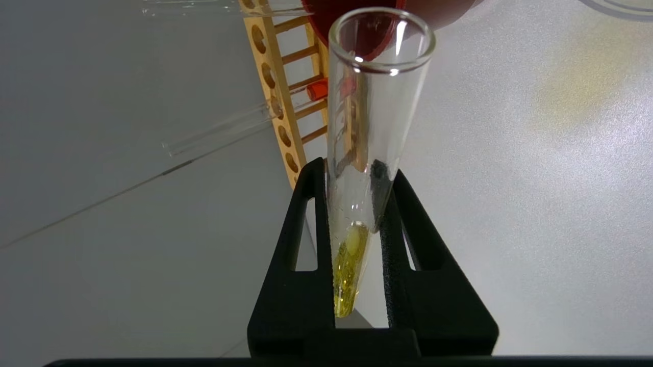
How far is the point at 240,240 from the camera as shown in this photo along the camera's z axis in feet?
1.992

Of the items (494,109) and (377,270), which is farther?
(377,270)

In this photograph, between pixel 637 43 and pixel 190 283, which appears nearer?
pixel 637 43

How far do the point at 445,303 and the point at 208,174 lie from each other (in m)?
0.506

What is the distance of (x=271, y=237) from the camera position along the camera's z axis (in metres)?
0.648

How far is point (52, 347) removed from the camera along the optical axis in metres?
0.480

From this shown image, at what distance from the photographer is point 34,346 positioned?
0.468m

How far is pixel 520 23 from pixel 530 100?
0.152 feet

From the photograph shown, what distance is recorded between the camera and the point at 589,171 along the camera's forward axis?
19.4cm

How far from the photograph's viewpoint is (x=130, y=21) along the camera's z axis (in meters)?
0.400

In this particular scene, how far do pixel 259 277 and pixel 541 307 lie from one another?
511 mm

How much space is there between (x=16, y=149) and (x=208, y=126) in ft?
0.738

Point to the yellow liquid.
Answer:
(349, 269)

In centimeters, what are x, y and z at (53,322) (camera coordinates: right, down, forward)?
(-38.9, 20.4, 47.0)

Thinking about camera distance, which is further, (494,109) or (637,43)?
(494,109)

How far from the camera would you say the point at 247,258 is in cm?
63.1

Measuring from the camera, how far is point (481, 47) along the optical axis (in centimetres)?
21.6

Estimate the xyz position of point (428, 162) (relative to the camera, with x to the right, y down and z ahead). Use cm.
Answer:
(9.8, -1.7, 30.4)
